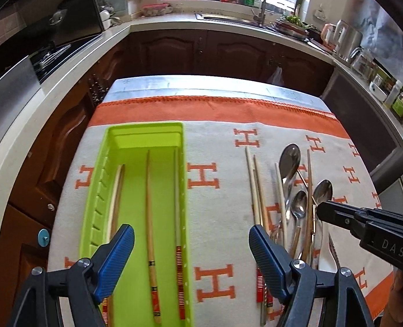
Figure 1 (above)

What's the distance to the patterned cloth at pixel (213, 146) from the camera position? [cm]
I'd say 30 centimetres.
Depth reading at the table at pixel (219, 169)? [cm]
Close to 27 centimetres.
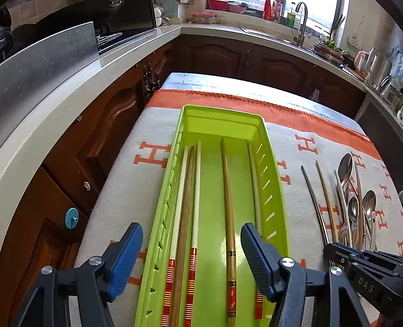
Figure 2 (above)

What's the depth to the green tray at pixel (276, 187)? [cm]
About 18 centimetres from the camera.
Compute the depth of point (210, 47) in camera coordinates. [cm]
73 centimetres or so.
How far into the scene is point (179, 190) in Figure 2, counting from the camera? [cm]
That's 20 centimetres.
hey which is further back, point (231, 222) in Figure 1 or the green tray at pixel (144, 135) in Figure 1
The green tray at pixel (144, 135) in Figure 1 is deeper.
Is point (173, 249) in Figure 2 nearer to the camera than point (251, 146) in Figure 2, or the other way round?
The closer one is point (173, 249) in Figure 2.
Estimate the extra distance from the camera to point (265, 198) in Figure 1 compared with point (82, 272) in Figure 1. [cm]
by 19 centimetres
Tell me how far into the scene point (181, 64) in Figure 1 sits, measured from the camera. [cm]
Looks like 79 centimetres.
